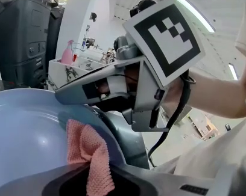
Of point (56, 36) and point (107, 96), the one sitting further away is point (56, 36).
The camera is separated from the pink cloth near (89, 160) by eight centimetres.
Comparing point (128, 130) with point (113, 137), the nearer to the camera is point (113, 137).
